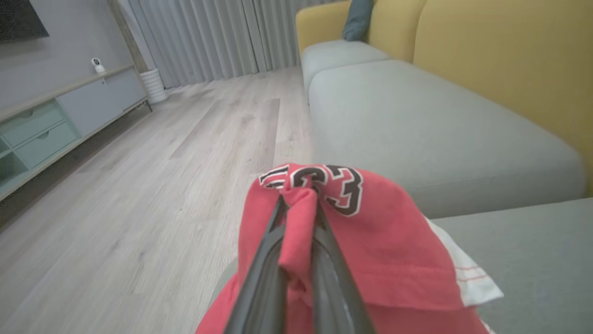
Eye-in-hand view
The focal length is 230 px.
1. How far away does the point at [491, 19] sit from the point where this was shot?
About 727 millimetres.
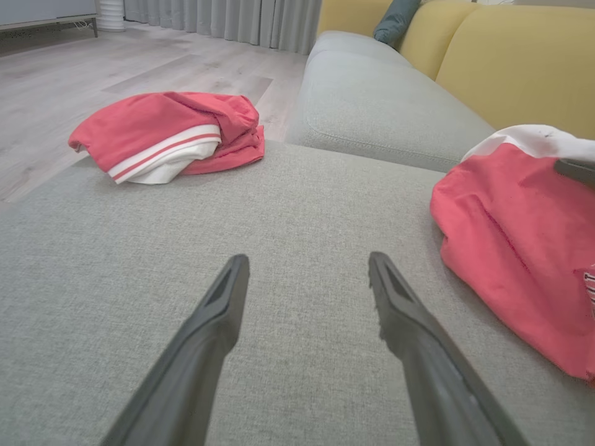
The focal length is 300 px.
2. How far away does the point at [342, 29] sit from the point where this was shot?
About 2506 millimetres.
